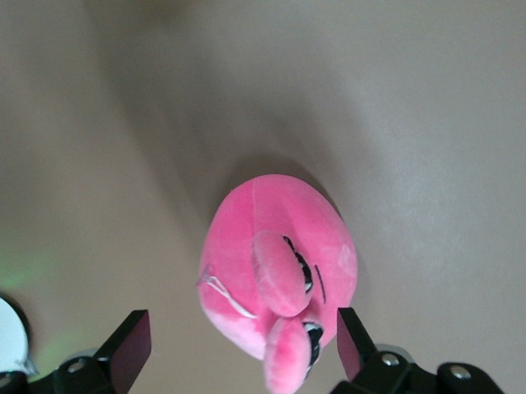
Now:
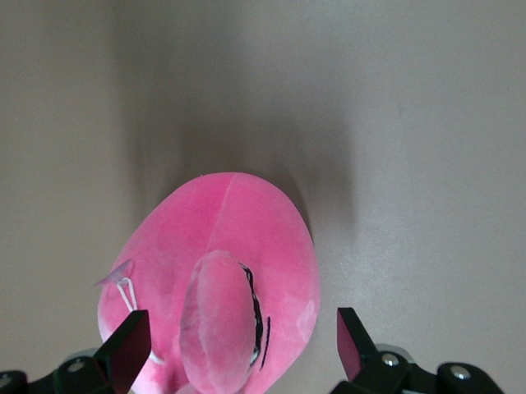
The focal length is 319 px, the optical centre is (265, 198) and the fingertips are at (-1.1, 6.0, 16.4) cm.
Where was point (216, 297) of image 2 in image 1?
[268, 254]
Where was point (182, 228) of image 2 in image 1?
[234, 230]
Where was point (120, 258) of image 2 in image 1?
[202, 266]
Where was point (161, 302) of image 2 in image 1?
[240, 280]
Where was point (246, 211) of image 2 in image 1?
[271, 201]
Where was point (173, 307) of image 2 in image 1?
[248, 280]
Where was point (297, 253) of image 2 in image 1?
[319, 215]
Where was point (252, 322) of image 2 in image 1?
[297, 264]
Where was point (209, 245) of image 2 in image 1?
[255, 232]
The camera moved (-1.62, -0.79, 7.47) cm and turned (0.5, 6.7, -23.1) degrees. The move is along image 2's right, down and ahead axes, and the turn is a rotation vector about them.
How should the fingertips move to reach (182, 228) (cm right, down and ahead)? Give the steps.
Same point in image 1: (234, 230)
Lens distortion: small
With the camera's turn undone = (234, 230) rotated by (-0.5, -6.7, 23.1) degrees = (186, 211)
Disparity in y = 211 − 228 = -17 px
Pixels from centre = 211 − 198 = 13 px
Depth = (focal length × move down − pixels from centre × move ahead) / disparity = (319 × (-0.79) − 13 × 7.47) / (-17) = (-252.01 − 97.11) / (-17) = -349.12 / (-17) = 20.5 cm
Right of the camera = (x − centre x) × depth / focal length = (182 − 265) × 20.5 / 319 = -5.3 cm
Down from the camera = (y − centre y) × depth / focal length = (228 − 198) × 20.5 / 319 = 1.9 cm
From the fingertips = (right, down, depth) − fingertips = (-5.3, 1.9, 20.5) − (-1.1, 6.0, 16.4) = (-4.2, -4.1, 4.1) cm
Is that point where the fingertips would close? no
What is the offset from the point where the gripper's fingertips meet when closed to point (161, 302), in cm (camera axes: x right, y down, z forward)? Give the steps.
Same point in image 1: (240, 280)
Lens distortion: small
With the camera's turn undone = (240, 280) rotated by (-0.5, -6.7, 23.1) degrees = (171, 260)
Disparity in y = 260 − 302 = -42 px
Pixels from centre = 260 − 198 = 62 px
Depth = (focal length × move down − pixels from centre × move ahead) / disparity = (319 × (-0.79) − 62 × 7.47) / (-42) = (-252.01 − 463.14) / (-42) = -715.15 / (-42) = 17.0 cm
Right of the camera = (x − centre x) × depth / focal length = (161 − 265) × 17.0 / 319 = -5.5 cm
Down from the camera = (y − centre y) × depth / focal length = (302 − 198) × 17.0 / 319 = 5.5 cm
From the fingertips = (right, down, depth) − fingertips = (-5.5, 5.5, 17.0) − (-1.1, 6.0, 16.4) = (-4.4, -0.5, 0.6) cm
Is that point where the fingertips would close? maybe
